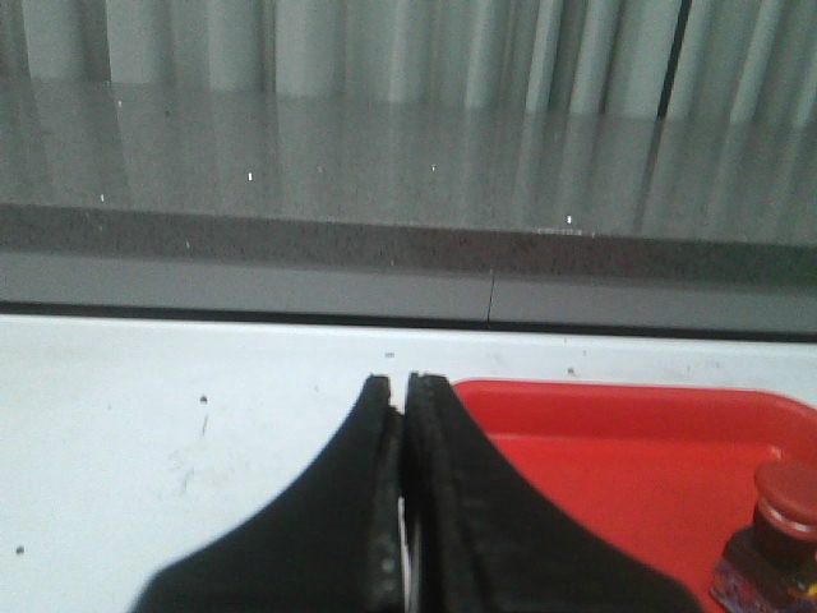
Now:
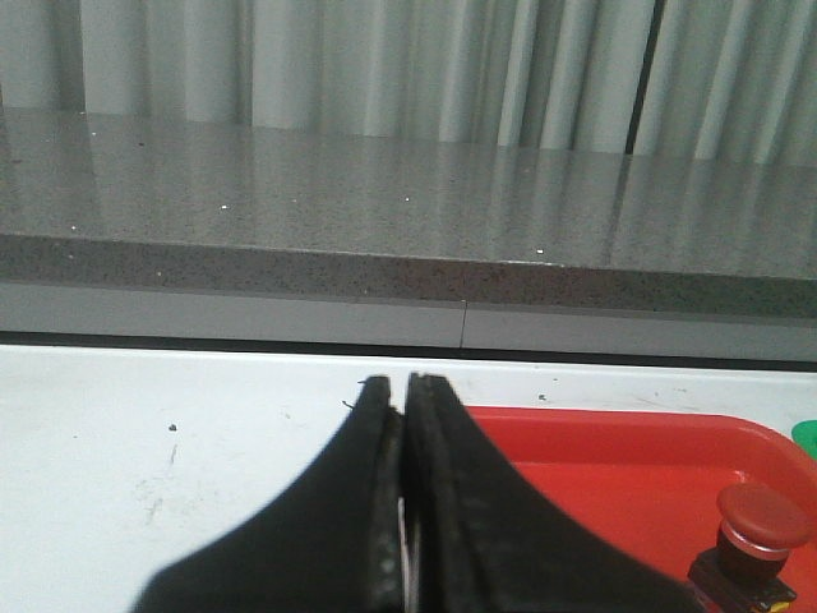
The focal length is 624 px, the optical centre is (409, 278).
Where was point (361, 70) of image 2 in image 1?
[386, 35]
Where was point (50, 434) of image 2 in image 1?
[84, 404]
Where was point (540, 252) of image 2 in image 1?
[569, 221]
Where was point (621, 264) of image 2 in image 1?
[652, 233]
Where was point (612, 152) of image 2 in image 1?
[644, 117]
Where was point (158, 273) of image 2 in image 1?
[187, 244]
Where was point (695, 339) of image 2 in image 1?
[730, 310]
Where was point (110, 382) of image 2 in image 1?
[141, 353]
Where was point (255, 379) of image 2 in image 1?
[284, 351]
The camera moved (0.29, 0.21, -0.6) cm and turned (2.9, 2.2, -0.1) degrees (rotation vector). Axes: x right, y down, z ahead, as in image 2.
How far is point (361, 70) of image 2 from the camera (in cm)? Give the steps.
In image 1: (386, 35)
Lens distortion: small
With the camera's turn undone = (386, 35) rotated by (-2.9, -2.2, 0.1) degrees = (363, 70)
Parallax in x = 363 - 361 = 2 px, too small to triangulate
Depth by eye ≈ 95.3 cm
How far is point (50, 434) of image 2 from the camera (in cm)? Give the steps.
In image 1: (84, 404)
Lens distortion: small
With the camera's turn undone = (84, 404) rotated by (-2.9, -2.2, 0.1) degrees = (49, 440)
Parallax in y = 440 - 434 = 6 px, too small to triangulate
Depth by eye ≈ 41.4 cm
